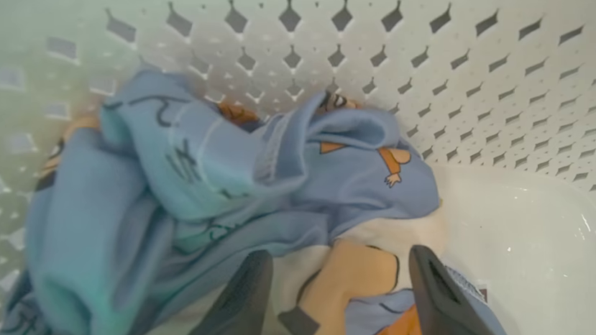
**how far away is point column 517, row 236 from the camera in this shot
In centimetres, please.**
17.3 cm

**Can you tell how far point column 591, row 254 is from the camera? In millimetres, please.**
158 mm

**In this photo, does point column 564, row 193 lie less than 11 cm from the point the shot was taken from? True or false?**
false

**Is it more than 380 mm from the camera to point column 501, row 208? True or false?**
false

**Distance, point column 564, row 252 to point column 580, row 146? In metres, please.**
0.068 m

